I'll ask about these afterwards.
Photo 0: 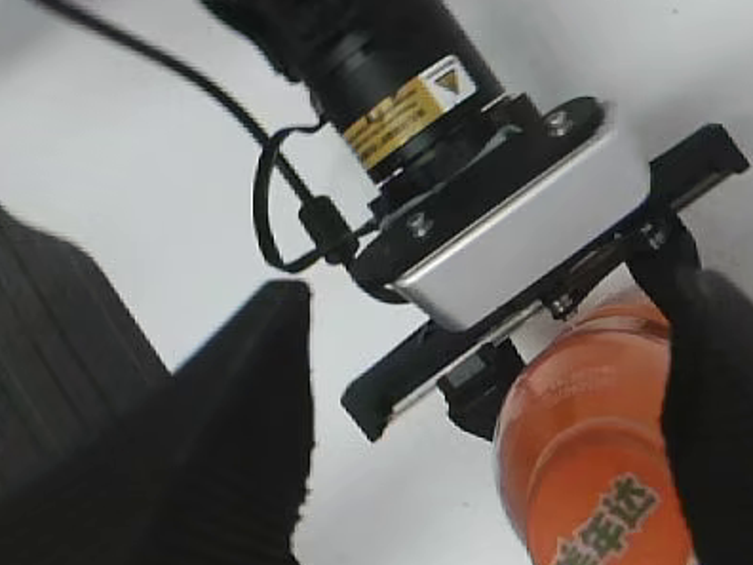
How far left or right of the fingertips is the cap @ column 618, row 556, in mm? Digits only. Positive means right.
22
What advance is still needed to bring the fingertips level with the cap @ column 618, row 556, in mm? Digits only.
16
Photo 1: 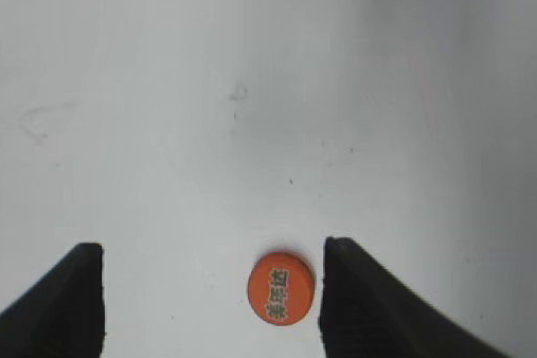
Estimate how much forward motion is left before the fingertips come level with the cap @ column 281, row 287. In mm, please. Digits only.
91
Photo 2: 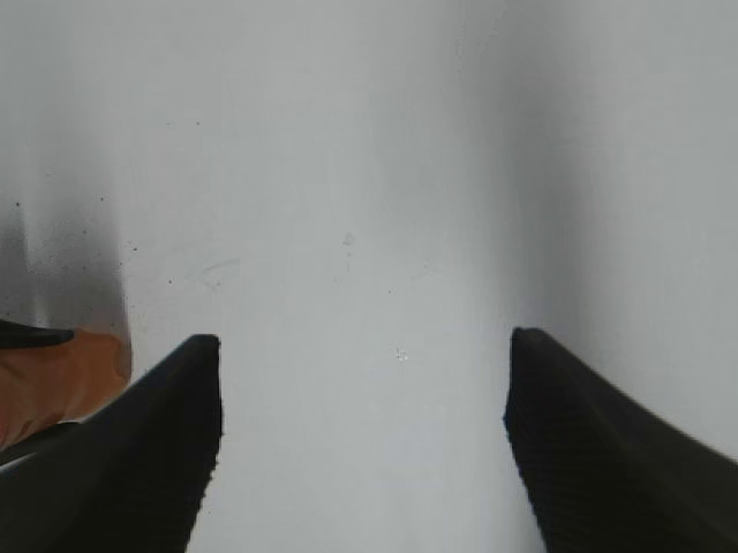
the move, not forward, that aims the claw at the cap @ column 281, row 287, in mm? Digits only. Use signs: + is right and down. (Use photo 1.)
32, 73
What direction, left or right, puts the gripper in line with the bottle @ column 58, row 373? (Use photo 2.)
left
